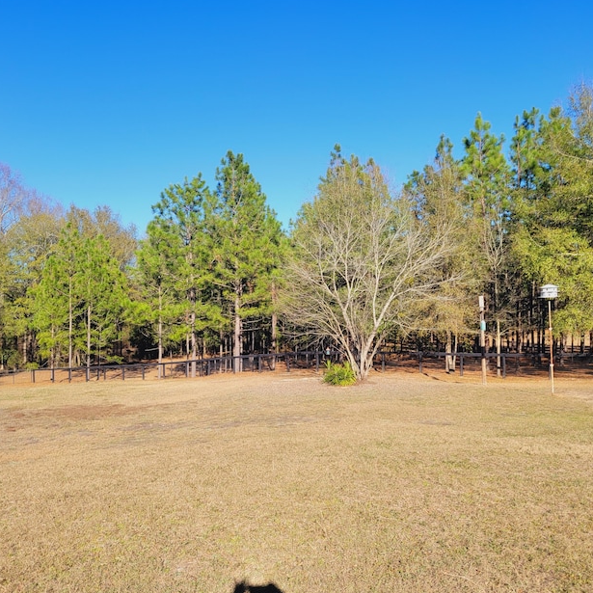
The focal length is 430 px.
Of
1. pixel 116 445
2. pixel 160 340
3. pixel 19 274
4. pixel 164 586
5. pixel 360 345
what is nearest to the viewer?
pixel 164 586

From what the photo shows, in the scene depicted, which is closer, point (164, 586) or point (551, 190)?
point (164, 586)

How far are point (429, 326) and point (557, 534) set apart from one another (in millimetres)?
15053

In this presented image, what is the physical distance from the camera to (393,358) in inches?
1155

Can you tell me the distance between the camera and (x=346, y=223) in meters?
15.0

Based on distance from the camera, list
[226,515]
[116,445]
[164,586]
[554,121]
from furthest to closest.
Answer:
[554,121], [116,445], [226,515], [164,586]

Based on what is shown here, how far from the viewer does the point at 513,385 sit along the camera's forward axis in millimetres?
13779

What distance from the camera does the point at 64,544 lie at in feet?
11.2

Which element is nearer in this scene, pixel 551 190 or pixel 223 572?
pixel 223 572

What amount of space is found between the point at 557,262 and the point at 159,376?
17.3 m

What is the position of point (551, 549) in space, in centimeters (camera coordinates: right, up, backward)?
(186, -185, -320)

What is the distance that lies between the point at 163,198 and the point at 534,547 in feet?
69.5

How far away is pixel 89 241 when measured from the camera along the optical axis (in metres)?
22.0

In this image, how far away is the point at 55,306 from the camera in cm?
2132

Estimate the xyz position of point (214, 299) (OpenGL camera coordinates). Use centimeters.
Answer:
(-426, -15, -2258)

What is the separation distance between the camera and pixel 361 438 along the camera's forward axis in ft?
21.5

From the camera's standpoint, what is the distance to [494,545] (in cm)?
327

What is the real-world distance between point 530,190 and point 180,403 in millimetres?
16940

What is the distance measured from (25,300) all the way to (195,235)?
13.0 metres

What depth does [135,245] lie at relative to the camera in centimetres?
3663

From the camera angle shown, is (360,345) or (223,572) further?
(360,345)

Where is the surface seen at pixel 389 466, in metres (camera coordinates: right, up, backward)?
(1.10, -2.01, -5.17)

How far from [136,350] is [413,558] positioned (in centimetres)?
3698
